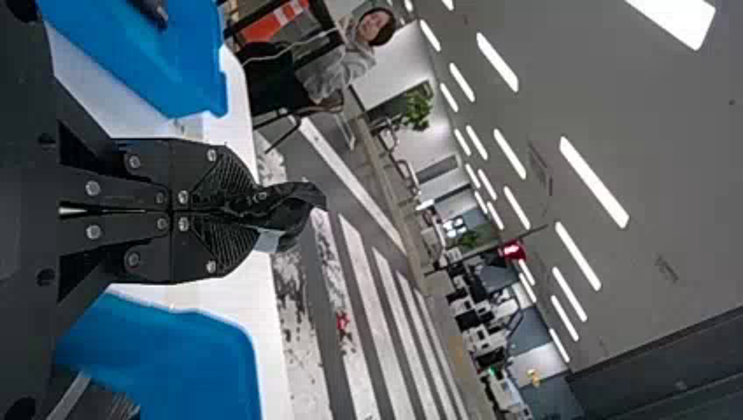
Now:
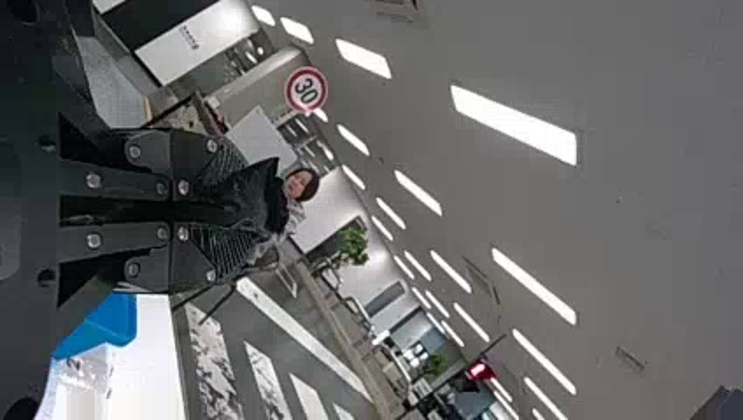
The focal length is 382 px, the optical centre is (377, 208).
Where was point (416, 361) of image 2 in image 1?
[453, 232]
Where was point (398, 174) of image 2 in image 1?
[480, 38]
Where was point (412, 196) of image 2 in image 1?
[490, 66]
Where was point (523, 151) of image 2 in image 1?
[636, 26]
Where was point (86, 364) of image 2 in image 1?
[190, 130]
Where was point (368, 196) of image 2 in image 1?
[442, 60]
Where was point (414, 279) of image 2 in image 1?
[470, 155]
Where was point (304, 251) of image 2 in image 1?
[366, 107]
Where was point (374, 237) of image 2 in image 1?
[438, 105]
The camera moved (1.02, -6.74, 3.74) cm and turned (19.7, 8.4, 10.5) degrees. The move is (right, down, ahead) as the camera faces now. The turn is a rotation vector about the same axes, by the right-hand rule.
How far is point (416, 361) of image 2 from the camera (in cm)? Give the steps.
Match in image 1: (453, 232)
Lens distortion: small
With the camera's turn undone = (453, 232) rotated by (-19.7, -8.4, -10.5) degrees = (415, 359)
Disparity in y = 359 − 361 = -2 px, too small to triangulate
Depth ≈ 1051.6 cm
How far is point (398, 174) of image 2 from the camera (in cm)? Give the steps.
Match in image 1: (480, 38)
Lens distortion: small
With the camera's turn undone = (480, 38) rotated by (-19.7, -8.4, -10.5) degrees = (398, 172)
Disparity in y = 172 − 174 = -2 px, too small to triangulate
Depth ≈ 627.9 cm
